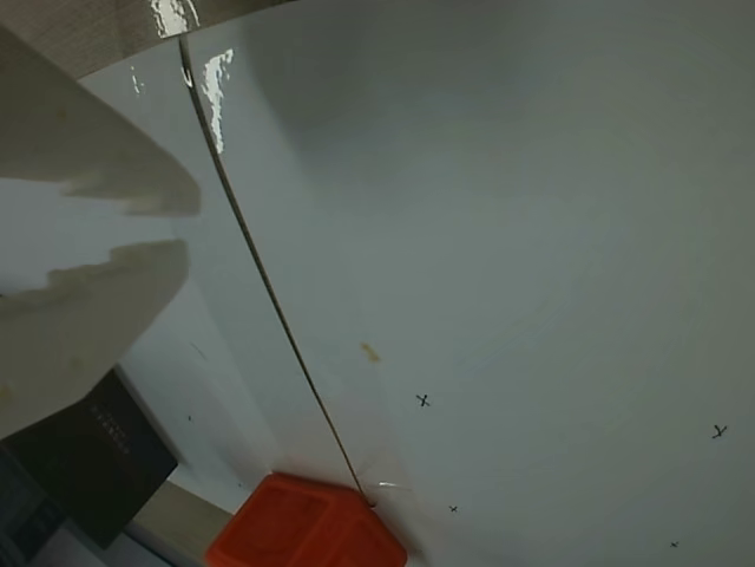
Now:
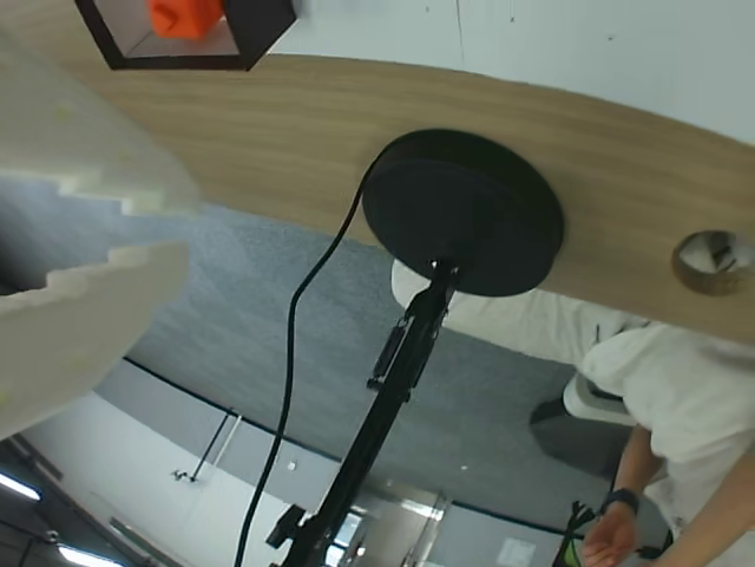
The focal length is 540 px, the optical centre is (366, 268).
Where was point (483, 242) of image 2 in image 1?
out of view
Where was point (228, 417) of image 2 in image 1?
out of view
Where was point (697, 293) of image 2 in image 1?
out of view
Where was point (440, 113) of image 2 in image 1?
out of view
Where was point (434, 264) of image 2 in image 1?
out of view
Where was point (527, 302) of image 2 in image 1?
out of view
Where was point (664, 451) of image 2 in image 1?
out of view
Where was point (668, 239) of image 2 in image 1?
out of view
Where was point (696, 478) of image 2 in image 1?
out of view
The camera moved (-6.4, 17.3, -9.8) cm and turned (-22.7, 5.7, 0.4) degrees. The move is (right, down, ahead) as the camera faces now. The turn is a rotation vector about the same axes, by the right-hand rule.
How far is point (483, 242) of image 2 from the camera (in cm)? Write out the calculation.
Same point in image 1: out of view, so can't triangulate
Estimated depth: about 42.3 cm
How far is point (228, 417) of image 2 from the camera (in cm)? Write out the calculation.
Same point in image 1: out of view, so can't triangulate
Estimated depth: about 606.1 cm
